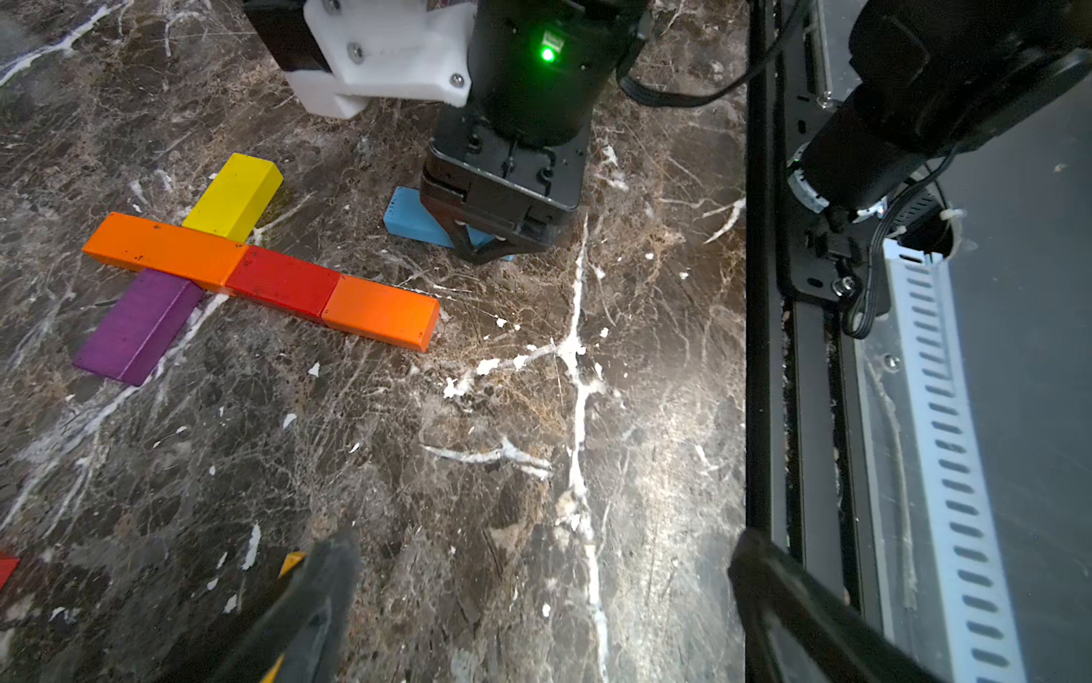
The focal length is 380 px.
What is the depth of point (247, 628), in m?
0.065
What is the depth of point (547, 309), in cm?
24.9
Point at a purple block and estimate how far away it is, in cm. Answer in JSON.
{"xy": [134, 335], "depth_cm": 20.8}
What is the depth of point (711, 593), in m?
0.194
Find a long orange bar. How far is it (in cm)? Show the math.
Pixel: (131, 243)
Opposite edges: (159, 270), (170, 225)
Apparent size = sqrt((170 - 159)^2 + (270 - 225)^2) = 46 px
True size ≈ 2.9 cm
Depth = focal length * true size / apparent size = 380 * 2.9 / 46 = 24.0 cm
